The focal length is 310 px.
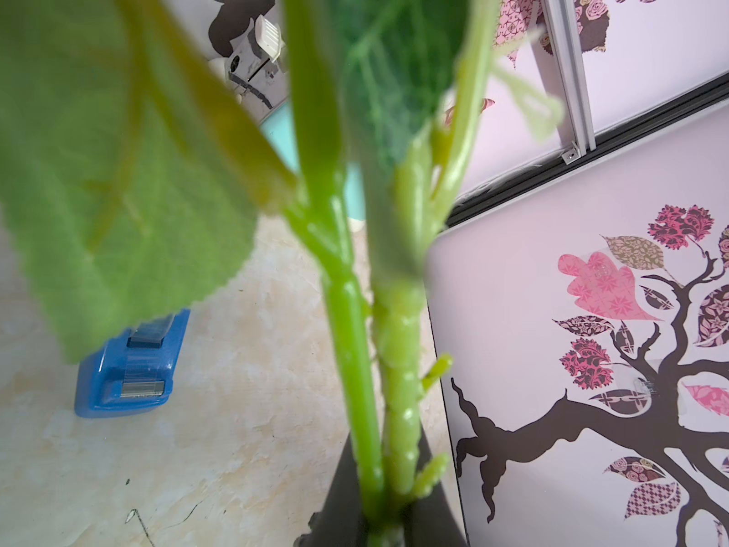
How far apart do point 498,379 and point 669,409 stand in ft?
0.911

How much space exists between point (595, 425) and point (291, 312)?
57.7 centimetres

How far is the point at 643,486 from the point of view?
0.490 meters

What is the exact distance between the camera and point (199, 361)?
30.2 cm

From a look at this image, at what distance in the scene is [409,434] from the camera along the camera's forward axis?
67mm

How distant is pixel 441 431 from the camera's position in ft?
1.991

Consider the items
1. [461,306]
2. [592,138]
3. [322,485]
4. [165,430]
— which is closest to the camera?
[165,430]

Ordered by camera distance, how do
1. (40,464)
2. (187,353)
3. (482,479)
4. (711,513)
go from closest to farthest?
(40,464) < (187,353) < (711,513) < (482,479)

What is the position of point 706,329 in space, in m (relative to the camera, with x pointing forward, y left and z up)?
(0.480, -0.569, -0.087)

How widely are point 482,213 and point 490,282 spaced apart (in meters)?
0.173

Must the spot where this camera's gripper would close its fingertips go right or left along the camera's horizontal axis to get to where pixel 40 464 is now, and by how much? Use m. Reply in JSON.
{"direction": "left", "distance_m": 0.212}

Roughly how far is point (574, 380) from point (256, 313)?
597 millimetres

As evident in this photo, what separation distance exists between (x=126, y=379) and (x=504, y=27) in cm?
60.6

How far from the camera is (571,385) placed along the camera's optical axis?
0.583 metres

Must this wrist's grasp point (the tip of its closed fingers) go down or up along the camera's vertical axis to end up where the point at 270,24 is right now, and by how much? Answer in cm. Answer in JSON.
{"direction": "up", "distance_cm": 28.5}

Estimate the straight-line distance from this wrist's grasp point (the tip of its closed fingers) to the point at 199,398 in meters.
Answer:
0.257

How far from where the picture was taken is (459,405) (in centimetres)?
71.3

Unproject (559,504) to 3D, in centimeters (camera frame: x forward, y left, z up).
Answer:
(55.5, -35.9, -39.5)

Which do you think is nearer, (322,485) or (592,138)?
(322,485)

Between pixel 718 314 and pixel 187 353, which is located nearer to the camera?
pixel 187 353

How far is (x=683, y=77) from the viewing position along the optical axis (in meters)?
0.520

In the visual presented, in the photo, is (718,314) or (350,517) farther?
(718,314)

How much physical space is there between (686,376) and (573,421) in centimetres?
19.1

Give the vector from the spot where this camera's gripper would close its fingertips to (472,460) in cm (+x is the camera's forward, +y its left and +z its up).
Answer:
(57.2, -23.2, -33.4)

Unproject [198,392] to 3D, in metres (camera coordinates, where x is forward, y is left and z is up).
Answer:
(0.293, 0.151, -0.102)

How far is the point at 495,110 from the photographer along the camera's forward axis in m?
0.577

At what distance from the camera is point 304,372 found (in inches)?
15.49
